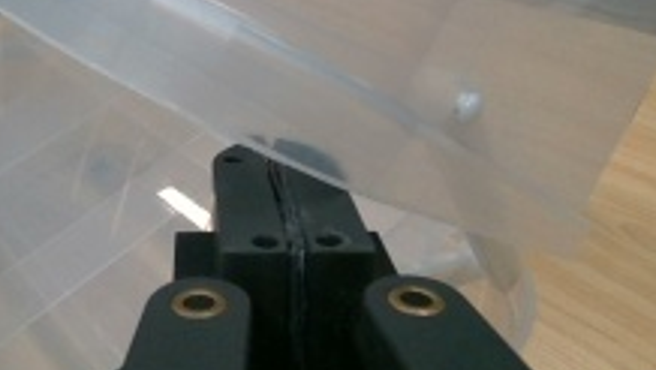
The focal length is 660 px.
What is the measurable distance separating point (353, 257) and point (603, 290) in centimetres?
29.3

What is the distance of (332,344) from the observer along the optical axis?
8.3cm

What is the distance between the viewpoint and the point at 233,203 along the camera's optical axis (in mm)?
90

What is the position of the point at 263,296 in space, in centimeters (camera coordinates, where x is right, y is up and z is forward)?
(-0.8, -1.3, 8.0)

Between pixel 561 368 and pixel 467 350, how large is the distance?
0.884 feet

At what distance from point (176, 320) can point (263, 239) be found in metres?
0.02

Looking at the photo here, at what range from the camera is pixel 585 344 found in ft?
1.05

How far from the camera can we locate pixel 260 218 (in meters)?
0.09

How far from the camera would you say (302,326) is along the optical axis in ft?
0.27

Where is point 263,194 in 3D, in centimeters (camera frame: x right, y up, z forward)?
(-1.0, -0.1, 9.4)

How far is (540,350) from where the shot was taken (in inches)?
12.55

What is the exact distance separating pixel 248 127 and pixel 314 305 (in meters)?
0.03

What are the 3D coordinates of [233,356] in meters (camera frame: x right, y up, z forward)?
(-0.009, -0.016, 0.062)

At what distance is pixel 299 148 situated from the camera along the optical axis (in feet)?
0.31

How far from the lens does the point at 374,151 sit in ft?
0.33

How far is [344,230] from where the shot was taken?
3.38 inches
